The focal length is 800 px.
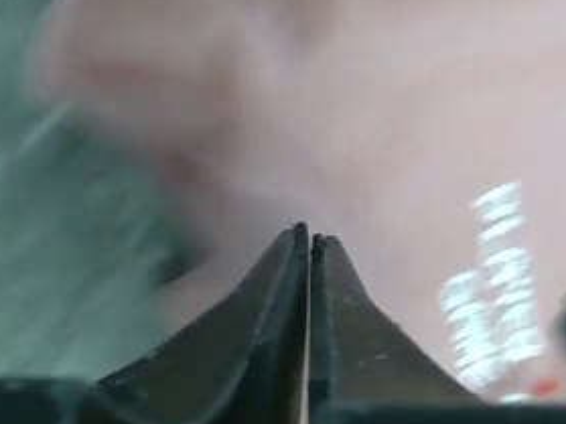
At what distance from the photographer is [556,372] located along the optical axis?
0.308 metres

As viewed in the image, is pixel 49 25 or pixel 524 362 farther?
pixel 524 362

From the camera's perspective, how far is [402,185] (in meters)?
0.247

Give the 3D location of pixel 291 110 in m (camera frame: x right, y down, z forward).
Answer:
(0.002, -0.028, 0.219)

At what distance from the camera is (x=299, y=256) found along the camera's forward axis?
0.130m

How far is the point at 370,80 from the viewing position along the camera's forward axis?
22.7cm

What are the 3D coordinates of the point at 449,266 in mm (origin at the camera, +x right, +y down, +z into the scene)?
(57, 18, 269)

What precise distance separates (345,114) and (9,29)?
0.309ft

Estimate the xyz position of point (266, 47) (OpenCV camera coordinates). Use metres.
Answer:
(-0.004, -0.044, 0.208)

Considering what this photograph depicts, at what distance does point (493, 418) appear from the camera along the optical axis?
3.3 cm

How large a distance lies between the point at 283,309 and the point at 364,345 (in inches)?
0.67

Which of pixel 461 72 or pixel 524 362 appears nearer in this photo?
pixel 461 72

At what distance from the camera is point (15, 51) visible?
180mm

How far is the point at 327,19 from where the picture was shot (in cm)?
21.4

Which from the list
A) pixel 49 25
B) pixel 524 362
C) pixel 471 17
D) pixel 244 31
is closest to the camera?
pixel 49 25

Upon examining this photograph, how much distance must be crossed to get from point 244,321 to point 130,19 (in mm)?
109

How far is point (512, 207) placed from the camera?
27.4cm

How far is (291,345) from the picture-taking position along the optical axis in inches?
3.68

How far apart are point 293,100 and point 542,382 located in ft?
0.536

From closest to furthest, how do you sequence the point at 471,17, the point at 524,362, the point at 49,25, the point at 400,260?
1. the point at 49,25
2. the point at 471,17
3. the point at 400,260
4. the point at 524,362

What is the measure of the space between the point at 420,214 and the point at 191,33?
0.328 feet

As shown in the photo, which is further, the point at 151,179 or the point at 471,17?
the point at 471,17
